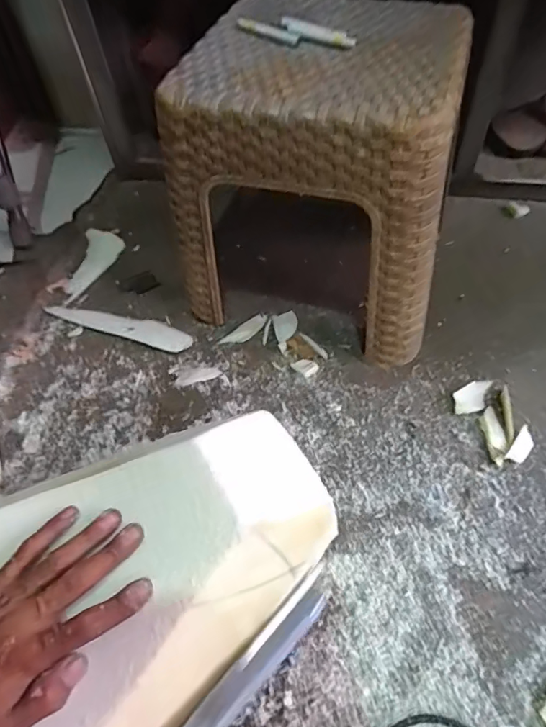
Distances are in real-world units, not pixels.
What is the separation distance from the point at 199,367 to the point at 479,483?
35.5 cm

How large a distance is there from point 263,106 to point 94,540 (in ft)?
1.287

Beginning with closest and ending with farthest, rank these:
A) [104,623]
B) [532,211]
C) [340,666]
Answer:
[104,623]
[340,666]
[532,211]

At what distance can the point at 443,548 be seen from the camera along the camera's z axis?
0.480 m

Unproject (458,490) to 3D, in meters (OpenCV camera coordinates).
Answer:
(0.198, 0.136, 0.514)

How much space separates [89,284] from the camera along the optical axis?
739 mm

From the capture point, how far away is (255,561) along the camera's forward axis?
0.362 meters

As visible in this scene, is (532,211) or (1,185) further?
(532,211)

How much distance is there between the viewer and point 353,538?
49.1cm

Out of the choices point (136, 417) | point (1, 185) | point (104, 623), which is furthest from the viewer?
point (1, 185)

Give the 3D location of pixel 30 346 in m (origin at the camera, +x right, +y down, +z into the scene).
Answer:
(-0.329, -0.023, 0.671)

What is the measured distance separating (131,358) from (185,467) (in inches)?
11.66

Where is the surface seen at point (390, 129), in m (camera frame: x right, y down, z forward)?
(0.099, -0.197, 0.412)

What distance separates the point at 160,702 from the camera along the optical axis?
342mm

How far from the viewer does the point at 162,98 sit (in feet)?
1.531

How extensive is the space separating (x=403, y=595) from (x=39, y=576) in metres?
0.317

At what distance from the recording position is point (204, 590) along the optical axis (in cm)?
34.5

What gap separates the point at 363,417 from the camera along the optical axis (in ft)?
1.879

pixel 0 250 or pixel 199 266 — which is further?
pixel 0 250

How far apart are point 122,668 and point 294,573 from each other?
0.454 feet

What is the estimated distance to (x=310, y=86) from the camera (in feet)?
1.521

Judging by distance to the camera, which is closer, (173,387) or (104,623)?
(104,623)

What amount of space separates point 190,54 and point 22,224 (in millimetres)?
397
